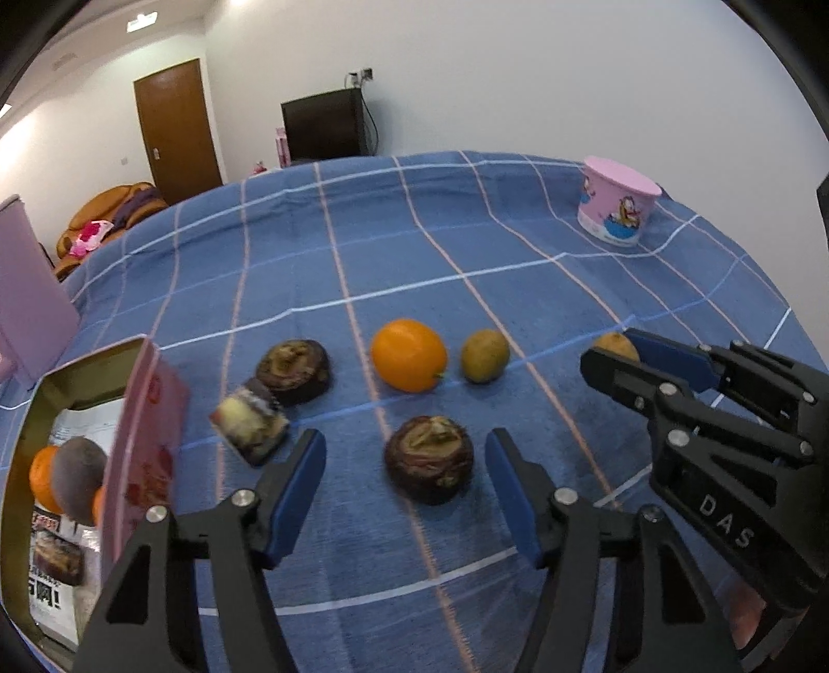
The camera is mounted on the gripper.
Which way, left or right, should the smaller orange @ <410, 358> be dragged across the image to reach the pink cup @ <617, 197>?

right

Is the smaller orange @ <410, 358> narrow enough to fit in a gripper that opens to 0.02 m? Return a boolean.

False

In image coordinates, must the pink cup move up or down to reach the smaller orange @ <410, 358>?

down

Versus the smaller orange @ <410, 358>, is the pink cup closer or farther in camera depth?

farther

